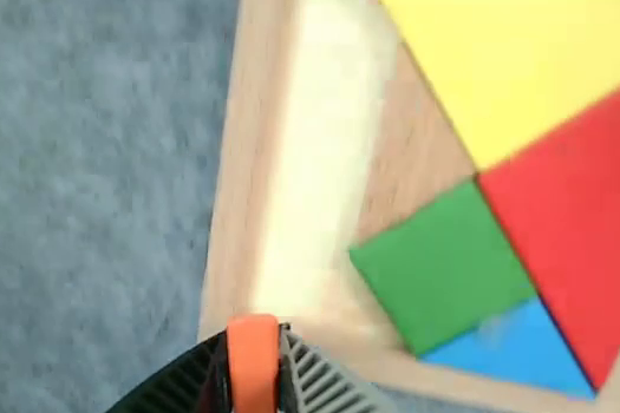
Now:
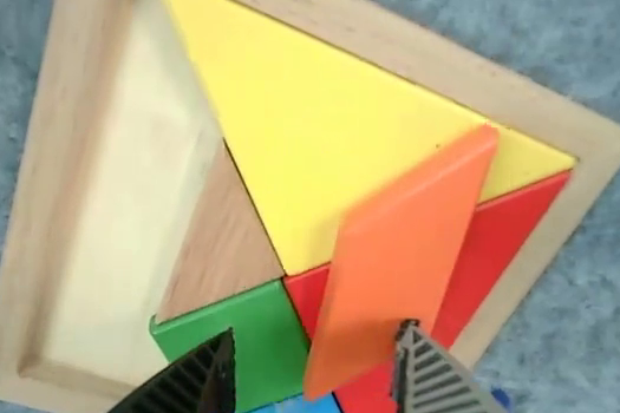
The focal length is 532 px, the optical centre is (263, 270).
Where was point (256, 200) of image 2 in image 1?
[441, 99]
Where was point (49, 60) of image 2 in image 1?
[244, 12]
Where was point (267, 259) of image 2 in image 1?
[459, 159]
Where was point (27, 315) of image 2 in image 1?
[235, 264]
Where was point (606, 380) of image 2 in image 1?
out of view
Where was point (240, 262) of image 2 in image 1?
[430, 172]
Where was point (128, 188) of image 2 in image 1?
[315, 121]
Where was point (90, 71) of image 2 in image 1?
[276, 17]
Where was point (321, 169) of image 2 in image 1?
[504, 52]
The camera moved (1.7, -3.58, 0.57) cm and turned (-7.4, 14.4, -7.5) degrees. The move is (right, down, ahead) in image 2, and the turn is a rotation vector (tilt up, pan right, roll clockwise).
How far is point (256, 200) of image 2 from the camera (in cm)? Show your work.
Same point in image 1: (441, 99)
Lens distortion: small
With the camera's turn undone = (441, 99) rotated by (7.4, -14.4, 7.5) degrees = (331, 48)
Shift in y = 48 - 200 = -152 px
Pixels from centre = 48 - 270 = -222 px
Depth = (focal length * move down - pixels from centre * move ahead) / shift = (532 * (-3.58) - (-222) * 0.57) / (-152) = (-1904.56 - (-126.54)) / (-152) = -1778.02 / (-152) = 11.7 cm
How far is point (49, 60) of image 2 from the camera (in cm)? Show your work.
Same point in image 1: (244, 12)
Lens distortion: small
With the camera's turn undone = (244, 12) rotated by (7.4, -14.4, 7.5) degrees = (143, -100)
Shift in y = -100 - 60 = -160 px
Pixels from centre = -100 - 270 = -370 px
Depth = (focal length * move down - pixels from centre * move ahead) / shift = (532 * (-3.58) - (-370) * 0.57) / (-160) = (-1904.56 - (-210.9)) / (-160) = -1693.66 / (-160) = 10.6 cm
